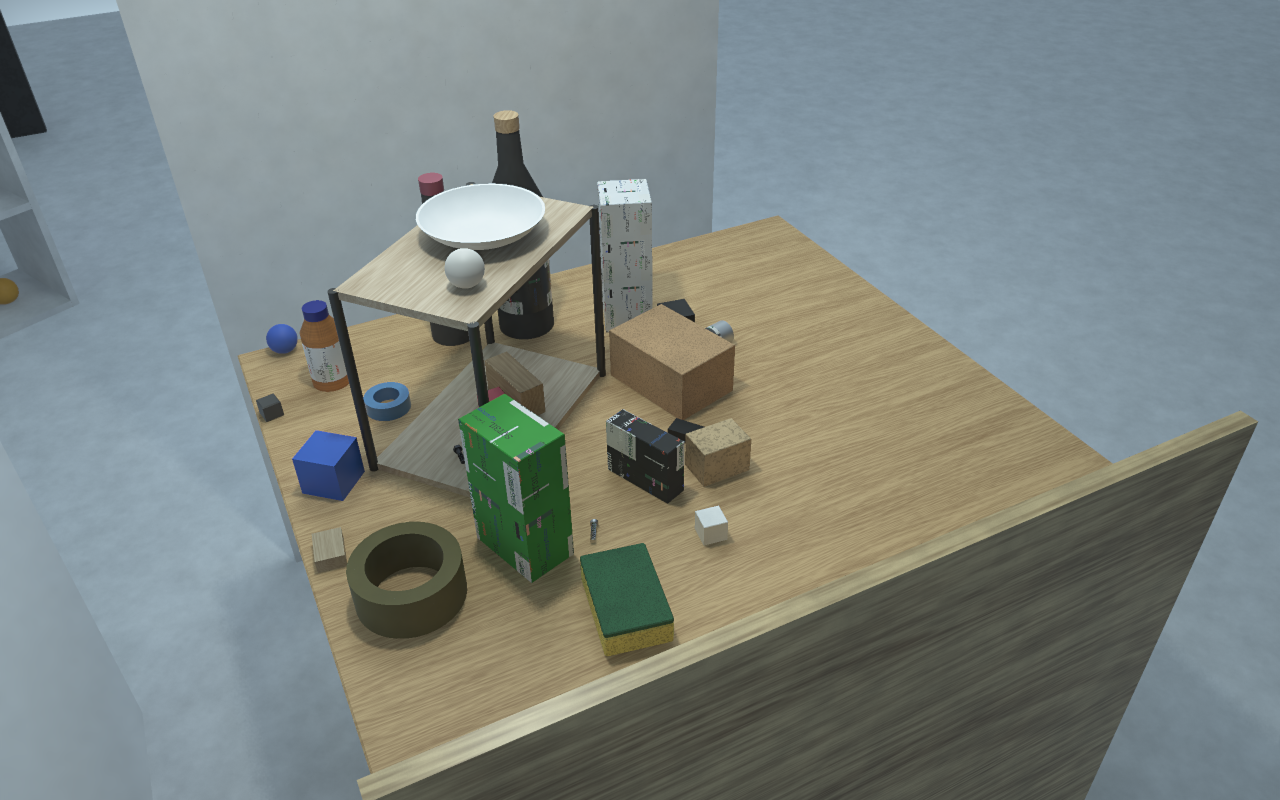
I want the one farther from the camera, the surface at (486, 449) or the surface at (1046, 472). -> surface at (1046, 472)
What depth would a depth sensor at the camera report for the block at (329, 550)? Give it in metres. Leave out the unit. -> 1.032
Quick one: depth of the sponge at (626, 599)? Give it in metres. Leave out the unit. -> 0.951
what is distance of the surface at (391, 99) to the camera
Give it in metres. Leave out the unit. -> 1.487
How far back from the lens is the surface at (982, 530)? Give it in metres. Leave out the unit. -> 0.865
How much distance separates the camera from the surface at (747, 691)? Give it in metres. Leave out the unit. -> 0.816
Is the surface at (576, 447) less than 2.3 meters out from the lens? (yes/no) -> yes
